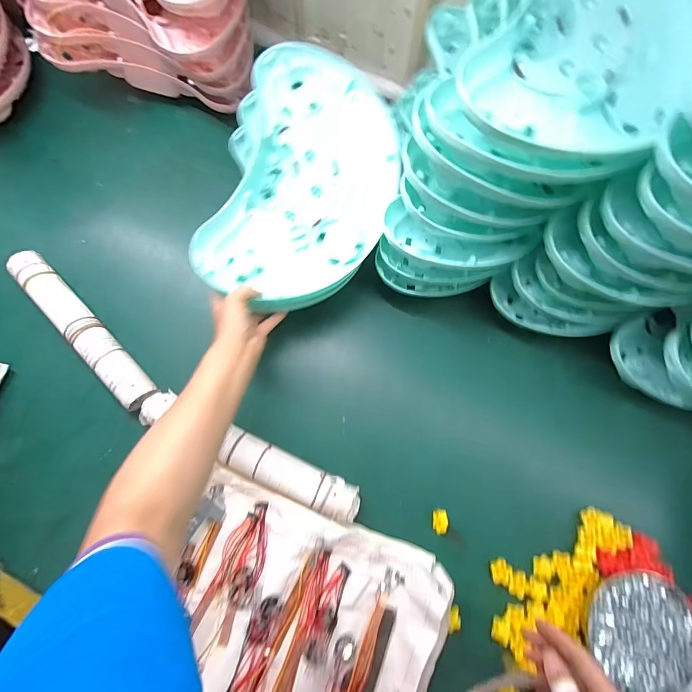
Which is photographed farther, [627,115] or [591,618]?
[591,618]

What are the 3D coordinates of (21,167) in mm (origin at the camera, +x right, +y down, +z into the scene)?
(-565, -311, 638)

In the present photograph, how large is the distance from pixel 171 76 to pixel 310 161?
1.121ft

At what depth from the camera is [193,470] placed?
353 millimetres

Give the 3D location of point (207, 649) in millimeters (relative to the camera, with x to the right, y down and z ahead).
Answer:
(-167, 368, 444)

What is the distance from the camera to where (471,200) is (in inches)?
17.06

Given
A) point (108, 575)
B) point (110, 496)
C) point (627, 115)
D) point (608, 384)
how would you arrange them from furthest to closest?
point (608, 384) > point (627, 115) > point (110, 496) > point (108, 575)

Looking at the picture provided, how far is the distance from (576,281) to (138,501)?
510 mm

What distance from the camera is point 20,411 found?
560 mm

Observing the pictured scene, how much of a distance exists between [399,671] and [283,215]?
0.59 m

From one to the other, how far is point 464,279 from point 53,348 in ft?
2.06

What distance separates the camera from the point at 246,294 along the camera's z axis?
452mm

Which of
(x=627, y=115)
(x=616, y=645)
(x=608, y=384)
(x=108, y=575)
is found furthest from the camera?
(x=608, y=384)

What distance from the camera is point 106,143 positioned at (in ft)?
2.11

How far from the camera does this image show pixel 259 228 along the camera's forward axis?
1.639ft

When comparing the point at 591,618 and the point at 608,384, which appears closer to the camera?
the point at 591,618

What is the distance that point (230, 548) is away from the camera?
47.5 centimetres

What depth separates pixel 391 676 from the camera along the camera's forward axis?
0.45 meters

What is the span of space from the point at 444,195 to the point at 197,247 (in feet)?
1.02

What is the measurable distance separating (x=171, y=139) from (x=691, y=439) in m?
0.97

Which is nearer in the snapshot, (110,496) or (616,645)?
(110,496)

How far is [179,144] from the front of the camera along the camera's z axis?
0.65 meters

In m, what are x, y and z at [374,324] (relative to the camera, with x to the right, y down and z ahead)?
(0.045, -0.034, 0.575)
